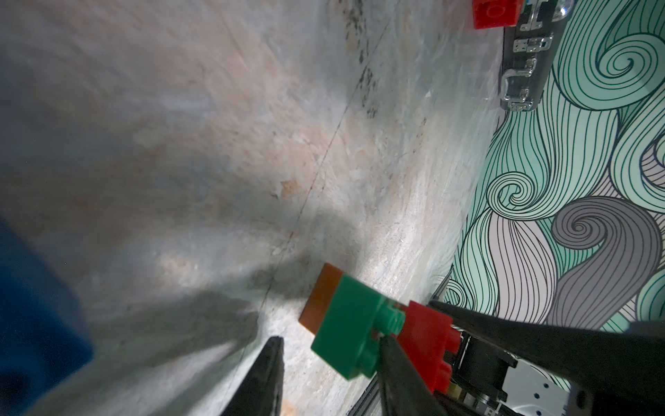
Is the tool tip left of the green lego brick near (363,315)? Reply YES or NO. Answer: YES
